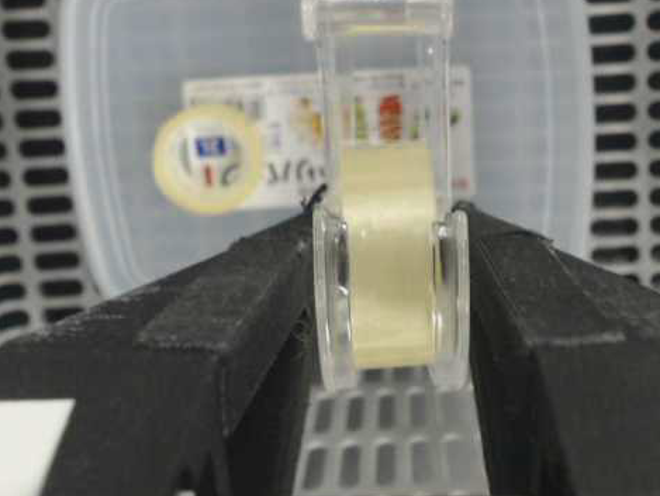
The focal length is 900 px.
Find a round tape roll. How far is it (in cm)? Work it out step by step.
Position in the image: (207, 151)
Endpoints: (208, 104), (208, 214)
Span in pixels = 214 - 104 = 110 px
Actual span ~ 4.3 cm
Distance = focal length * actual span / span in pixels = 900 * 4.3 / 110 = 35.2 cm
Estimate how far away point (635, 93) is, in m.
0.435
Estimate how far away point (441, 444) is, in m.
0.393
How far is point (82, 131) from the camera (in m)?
0.356
